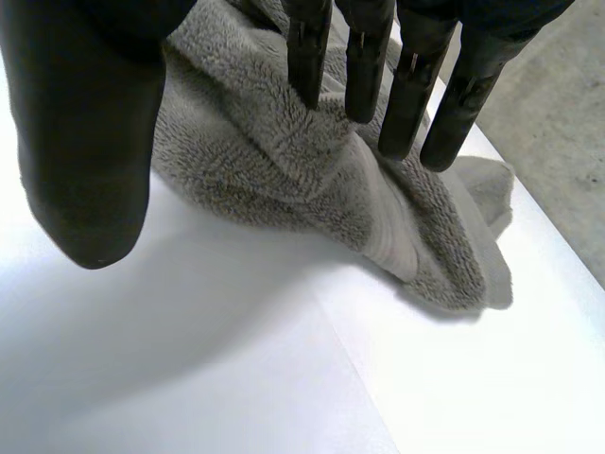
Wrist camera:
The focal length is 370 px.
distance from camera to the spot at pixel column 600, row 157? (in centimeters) 53 cm
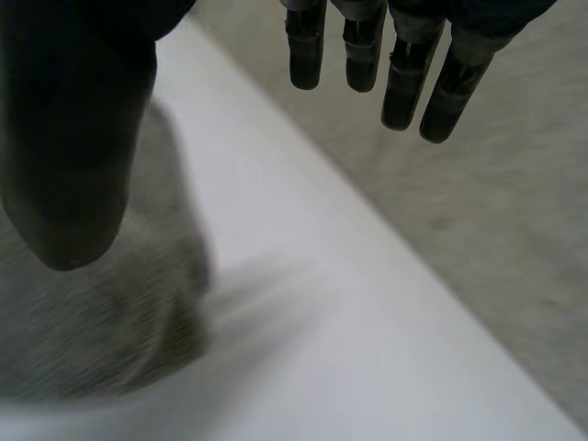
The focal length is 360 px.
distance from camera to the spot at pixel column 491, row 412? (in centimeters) 46 cm
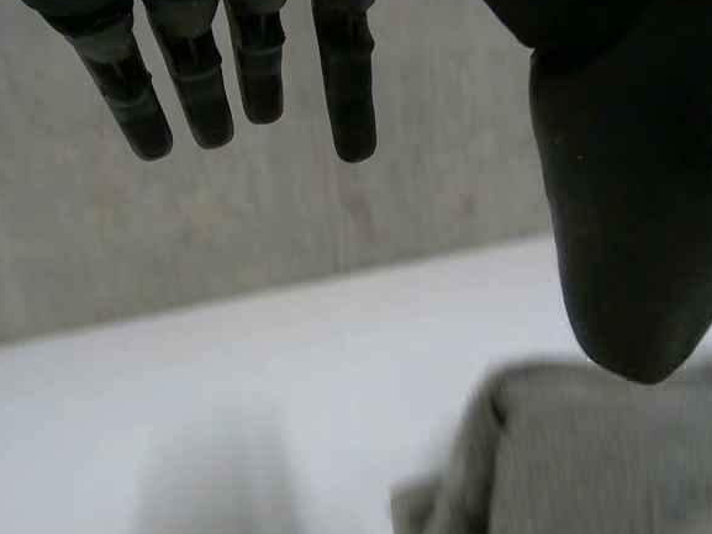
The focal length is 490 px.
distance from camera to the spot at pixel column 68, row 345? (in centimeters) 60 cm
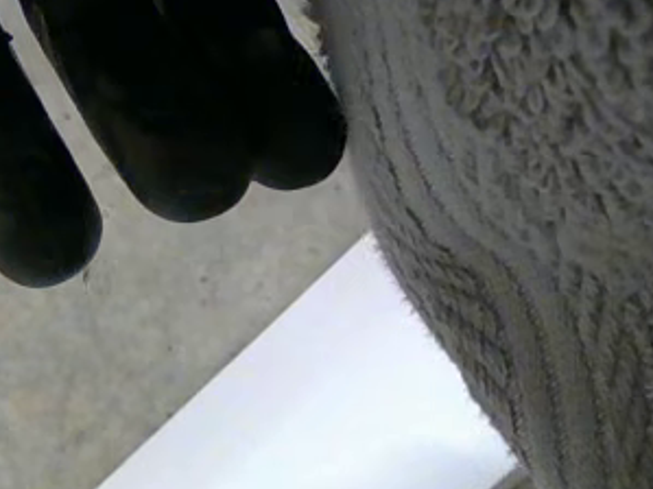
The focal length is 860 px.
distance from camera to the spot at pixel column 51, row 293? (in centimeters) 50 cm
